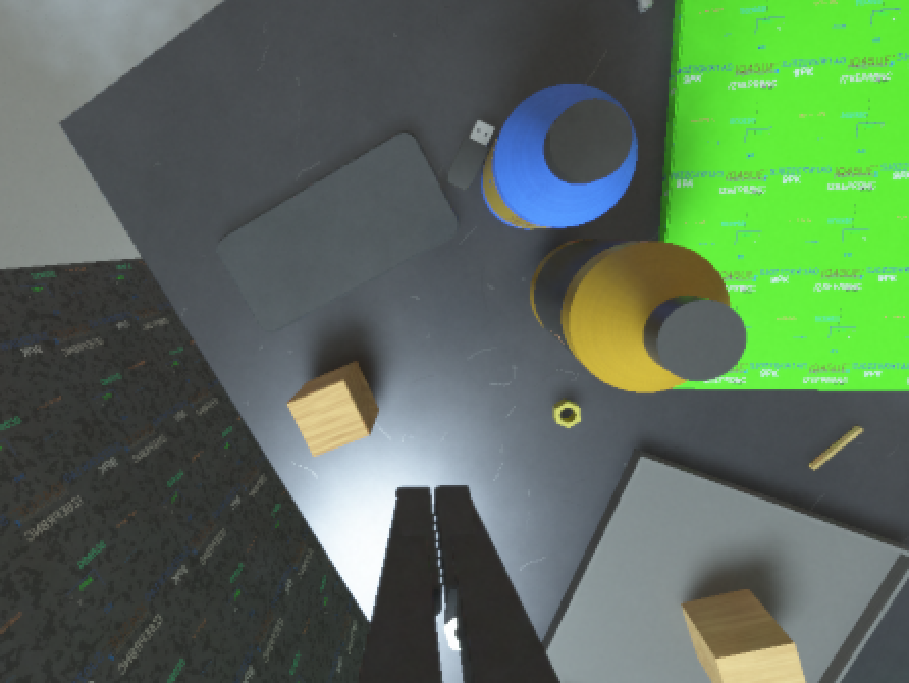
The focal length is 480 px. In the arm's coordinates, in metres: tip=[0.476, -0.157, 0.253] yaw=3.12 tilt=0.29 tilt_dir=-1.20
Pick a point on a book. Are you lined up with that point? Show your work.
Book: pixel (799, 166)
Going straight down, the gripper lands at: (440, 339)
Gap right in the picture ≈ 0.211 m
Gap up in the picture ≈ 0.107 m
Picture right, in the arm's axes = (cos(yaw), sin(yaw)) = (cos(3.12), sin(3.12)) = (-1.000, 0.022)
Picture up, in the arm's axes = (-sin(yaw), cos(yaw)) = (-0.022, -1.000)
Move = gap right × picture right + gap up × picture up = 0.211 × (-1.000, 0.022) + 0.107 × (-0.022, -1.000) = (-0.213, -0.102) m
New position = tip + move = (0.476, -0.157) + (-0.213, -0.102) = (0.263, -0.259) m
Length of the move = √((-0.213)² + (-0.102)²) = 0.236 m
Lined up (within 0.02 m)? 0.236 ≥ 0.02, so no
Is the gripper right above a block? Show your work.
Block: pixel (335, 408)
Going straight down, the gripper lands at: (440, 339)
Gap right in the picture ≈ -0.065 m
Gap up in the picture ≈ -0.034 m
Picture right, in the arm's axes = (cos(yaw), sin(yaw)) = (cos(3.12), sin(3.12)) = (-1.000, 0.022)
Picture up, in the arm's axes = (-sin(yaw), cos(yaw)) = (-0.022, -1.000)
Move = gap right × picture right + gap up × picture up = -0.065 × (-1.000, 0.022) + (-0.034) × (-0.022, -1.000) = (0.066, 0.033) m
New position = tip + move = (0.476, -0.157) + (0.066, 0.033) = (0.542, -0.124) m
Length of the move = √(0.066² + 0.033²) = 0.074 m
Lined up (within 0.02 m)? 0.074 ≥ 0.02, so no
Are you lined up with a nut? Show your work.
Nut: pixel (571, 418)
Going straight down, the gripper lands at: (440, 339)
Gap right in the picture ≈ 0.090 m
Gap up in the picture ≈ -0.054 m
Picture right, in the arm's axes = (cos(yaw), sin(yaw)) = (cos(3.12), sin(3.12)) = (-1.000, 0.022)
Picture up, in the arm's axes = (-sin(yaw), cos(yaw)) = (-0.022, -1.000)
Move = gap right × picture right + gap up × picture up = 0.090 × (-1.000, 0.022) + (-0.054) × (-0.022, -1.000) = (-0.089, 0.056) m
New position = tip + move = (0.476, -0.157) + (-0.089, 0.056) = (0.387, -0.101) m
Length of the move = √((-0.089)² + 0.056²) = 0.105 m
Lined up (within 0.02 m)? 0.105 ≥ 0.02, so no
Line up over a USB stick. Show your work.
USB stick: pixel (469, 155)
Going straight down, the gripper lands at: (440, 339)
Gap right in the picture ≈ 0.019 m
Gap up in the picture ≈ 0.120 m
Picture right, in the arm's axes = (cos(yaw), sin(yaw)) = (cos(3.12), sin(3.12)) = (-1.000, 0.022)
Picture up, in the arm's axes = (-sin(yaw), cos(yaw)) = (-0.022, -1.000)
Move = gap right × picture right + gap up × picture up = 0.019 × (-1.000, 0.022) + 0.120 × (-0.022, -1.000) = (-0.022, -0.120) m
New position = tip + move = (0.476, -0.157) + (-0.022, -0.120) = (0.454, -0.277) m
Length of the move = √((-0.022)² + (-0.120)²) = 0.122 m
Already lined up (within 0.02 m)? 0.122 ≥ 0.02, so no
